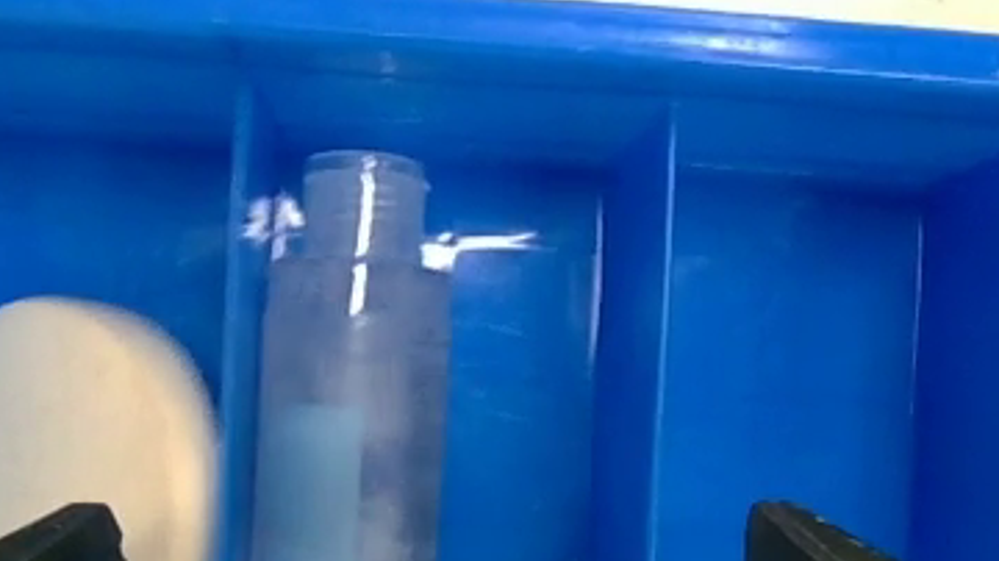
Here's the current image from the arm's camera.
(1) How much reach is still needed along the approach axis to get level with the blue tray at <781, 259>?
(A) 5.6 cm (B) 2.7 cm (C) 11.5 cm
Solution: C
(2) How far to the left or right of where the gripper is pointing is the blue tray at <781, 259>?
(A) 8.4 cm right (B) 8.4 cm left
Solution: A
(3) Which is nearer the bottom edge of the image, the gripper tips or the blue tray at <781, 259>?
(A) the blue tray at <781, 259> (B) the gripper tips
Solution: B
